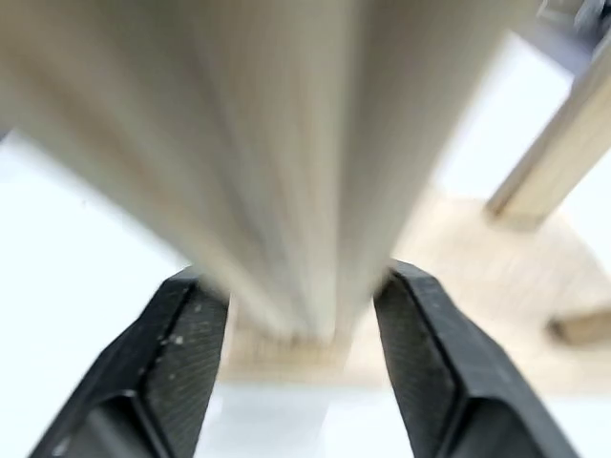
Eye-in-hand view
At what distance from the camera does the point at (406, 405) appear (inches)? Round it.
3 in.
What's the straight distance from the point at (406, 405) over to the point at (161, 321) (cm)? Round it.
6 cm.
